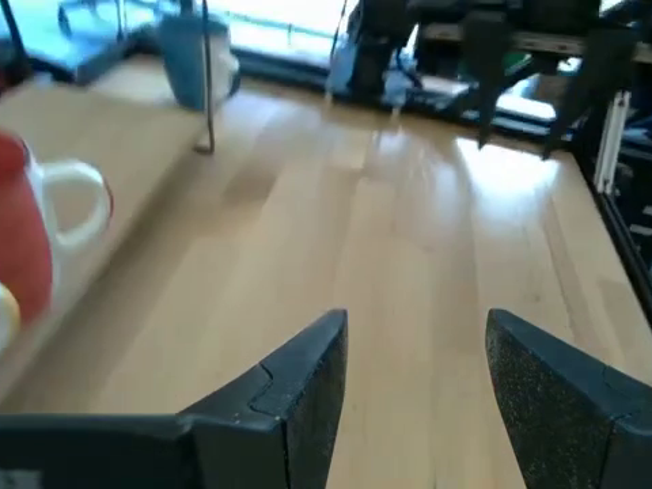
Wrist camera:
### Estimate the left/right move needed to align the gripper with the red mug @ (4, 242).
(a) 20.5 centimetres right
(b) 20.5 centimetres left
b

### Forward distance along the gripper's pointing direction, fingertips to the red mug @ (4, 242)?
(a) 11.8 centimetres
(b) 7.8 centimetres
a

